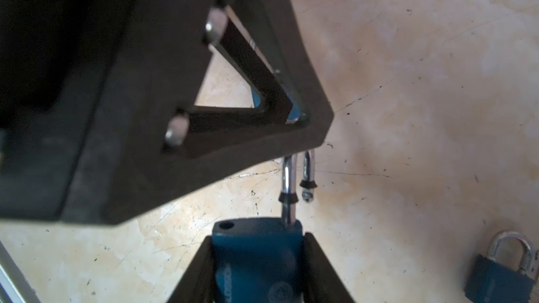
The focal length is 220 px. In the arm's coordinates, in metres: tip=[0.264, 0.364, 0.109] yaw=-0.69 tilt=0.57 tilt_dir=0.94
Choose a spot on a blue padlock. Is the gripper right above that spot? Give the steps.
Blue padlock: pixel (256, 271)
Where the gripper would land: (252, 250)
Gap right in the image ≈ 0.002 m
Gap up in the image ≈ -0.002 m
Image right, in the arm's axes = (cos(yaw), sin(yaw)) = (cos(-0.69), sin(-0.69)) = (0.771, -0.637)
Image up, in the arm's axes = (-sin(yaw), cos(yaw)) = (0.637, 0.771)
Move = gap right × image right + gap up × image up = 0.002 × (0.771, -0.637) + (-0.002) × (0.637, 0.771) = (0.000, -0.003) m
New position = tip + move = (0.264, 0.364) + (0.000, -0.003) = (0.264, 0.361) m
Length of the move = √(0.000² + (-0.003)²) = 0.003 m
Lined up (within 0.02 m)? 0.003 < 0.02, so yes
